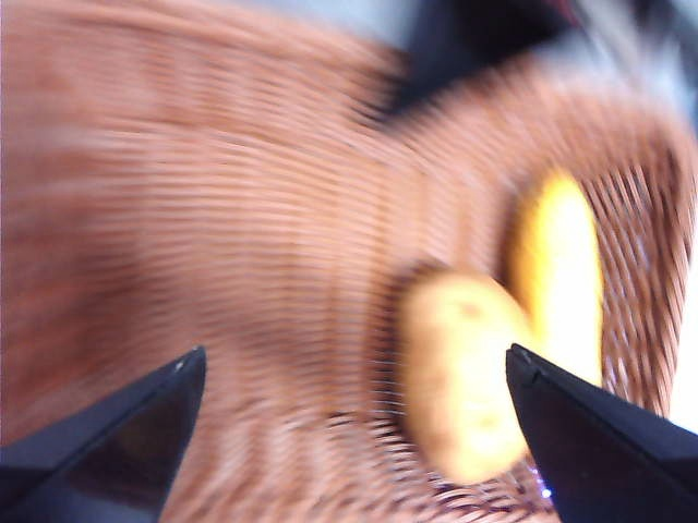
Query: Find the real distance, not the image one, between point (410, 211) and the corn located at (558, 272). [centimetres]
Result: 7.4
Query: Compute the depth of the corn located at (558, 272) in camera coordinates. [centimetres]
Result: 22.9
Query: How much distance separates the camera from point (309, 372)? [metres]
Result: 0.220
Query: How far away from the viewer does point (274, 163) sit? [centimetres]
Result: 21.3
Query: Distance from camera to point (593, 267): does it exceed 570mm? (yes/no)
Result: No.
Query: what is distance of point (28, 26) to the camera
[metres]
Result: 0.186
